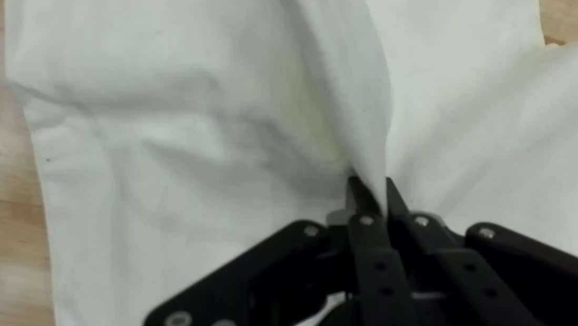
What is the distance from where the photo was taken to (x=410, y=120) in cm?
22.0

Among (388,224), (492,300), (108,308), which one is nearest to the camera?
(492,300)

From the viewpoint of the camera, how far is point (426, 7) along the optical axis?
0.714ft

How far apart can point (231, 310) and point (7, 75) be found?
20.3cm

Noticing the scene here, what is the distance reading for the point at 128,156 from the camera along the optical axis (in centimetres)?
22.9

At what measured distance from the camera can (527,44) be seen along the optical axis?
218 mm

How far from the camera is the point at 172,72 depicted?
213mm

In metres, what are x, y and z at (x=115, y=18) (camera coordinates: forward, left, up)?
(0.213, 0.094, 0.078)

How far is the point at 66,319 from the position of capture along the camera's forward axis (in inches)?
9.69

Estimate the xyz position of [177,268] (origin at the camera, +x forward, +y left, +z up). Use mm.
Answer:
(237, 67, -64)

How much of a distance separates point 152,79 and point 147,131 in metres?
0.030

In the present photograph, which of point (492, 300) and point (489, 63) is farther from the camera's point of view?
point (489, 63)

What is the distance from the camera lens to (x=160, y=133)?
0.739 feet

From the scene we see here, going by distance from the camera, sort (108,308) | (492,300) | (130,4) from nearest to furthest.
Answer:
(492,300), (130,4), (108,308)

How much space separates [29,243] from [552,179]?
12.77 inches

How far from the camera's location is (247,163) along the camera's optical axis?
0.227 meters

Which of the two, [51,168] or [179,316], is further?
[51,168]

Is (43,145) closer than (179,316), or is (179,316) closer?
(179,316)

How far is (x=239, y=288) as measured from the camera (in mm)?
93

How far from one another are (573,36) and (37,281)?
36.2 centimetres

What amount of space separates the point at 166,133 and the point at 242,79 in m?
0.055

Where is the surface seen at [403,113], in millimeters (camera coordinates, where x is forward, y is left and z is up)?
(220, -66, 28)

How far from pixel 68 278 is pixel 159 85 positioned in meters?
0.134
